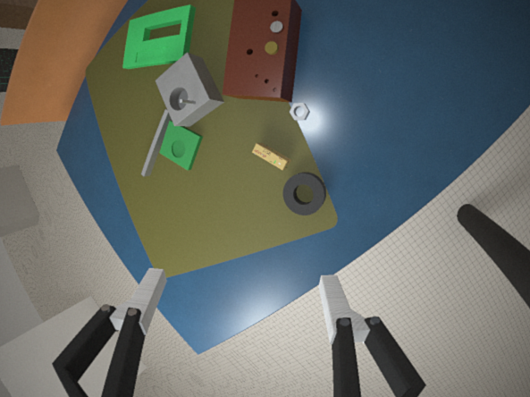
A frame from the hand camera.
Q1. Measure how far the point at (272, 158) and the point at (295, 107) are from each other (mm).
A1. About 86 mm

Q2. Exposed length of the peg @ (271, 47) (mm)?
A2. About 7 mm

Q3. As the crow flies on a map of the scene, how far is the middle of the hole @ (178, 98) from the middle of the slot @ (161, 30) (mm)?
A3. About 172 mm

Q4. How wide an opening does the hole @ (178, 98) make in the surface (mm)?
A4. About 42 mm

